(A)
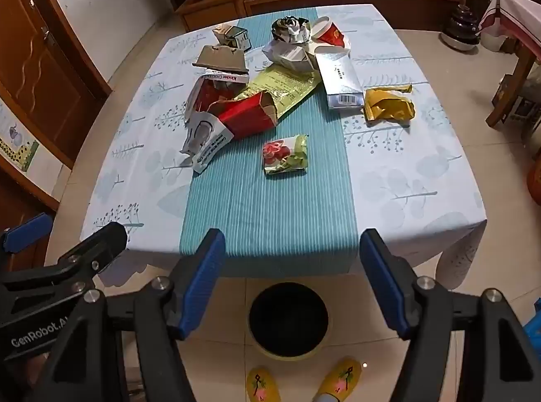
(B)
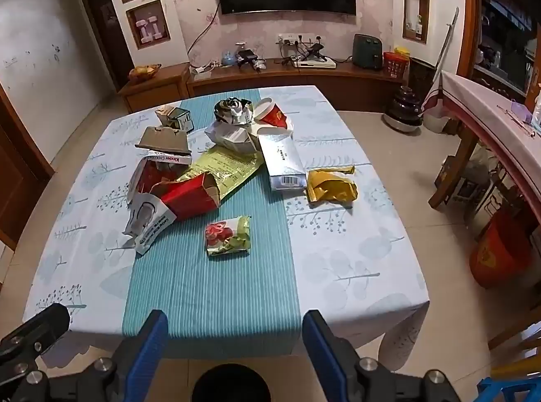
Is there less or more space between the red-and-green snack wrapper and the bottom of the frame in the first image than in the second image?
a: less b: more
b
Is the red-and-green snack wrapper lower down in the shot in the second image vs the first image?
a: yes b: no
a
